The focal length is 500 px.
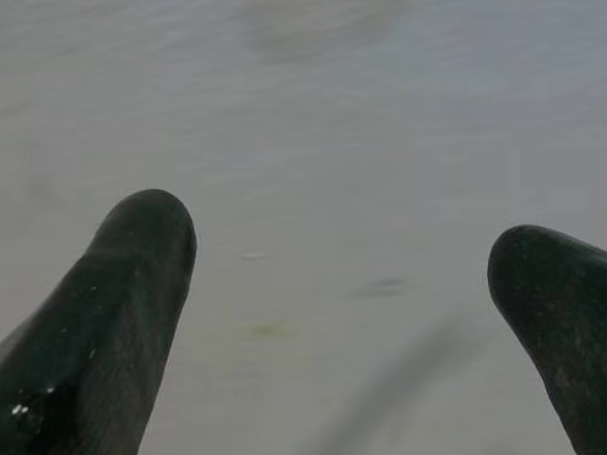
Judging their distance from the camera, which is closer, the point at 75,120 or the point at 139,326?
the point at 139,326

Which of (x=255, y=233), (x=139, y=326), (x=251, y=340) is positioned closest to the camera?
(x=139, y=326)

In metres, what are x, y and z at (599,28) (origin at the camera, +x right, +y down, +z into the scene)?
(0.124, -0.083, 0.201)

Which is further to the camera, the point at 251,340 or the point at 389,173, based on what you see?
the point at 251,340

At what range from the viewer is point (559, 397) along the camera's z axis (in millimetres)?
82

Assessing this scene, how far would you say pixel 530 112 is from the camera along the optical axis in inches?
8.75

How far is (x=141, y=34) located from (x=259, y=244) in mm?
110

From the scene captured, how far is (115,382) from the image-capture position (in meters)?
0.07

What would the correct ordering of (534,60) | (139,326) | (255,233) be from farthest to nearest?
(255,233)
(534,60)
(139,326)

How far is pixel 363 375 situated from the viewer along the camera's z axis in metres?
0.33

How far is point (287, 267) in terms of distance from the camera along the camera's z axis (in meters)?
0.26

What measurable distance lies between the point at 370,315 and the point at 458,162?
0.11m

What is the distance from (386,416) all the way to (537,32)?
272mm

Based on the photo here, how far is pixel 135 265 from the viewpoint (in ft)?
0.24

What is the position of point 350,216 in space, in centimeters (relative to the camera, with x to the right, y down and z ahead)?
(2.3, -0.5, 24.5)

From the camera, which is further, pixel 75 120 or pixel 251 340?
pixel 251 340

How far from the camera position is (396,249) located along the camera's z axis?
10.37 inches

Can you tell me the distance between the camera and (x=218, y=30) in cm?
18.3

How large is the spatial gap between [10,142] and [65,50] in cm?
4.7

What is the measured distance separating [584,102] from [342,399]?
0.23 meters

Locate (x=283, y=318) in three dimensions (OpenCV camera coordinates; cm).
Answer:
(-1.1, 5.1, 28.3)

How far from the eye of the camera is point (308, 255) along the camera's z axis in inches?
10.10

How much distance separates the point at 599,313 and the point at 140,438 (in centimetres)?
7.1
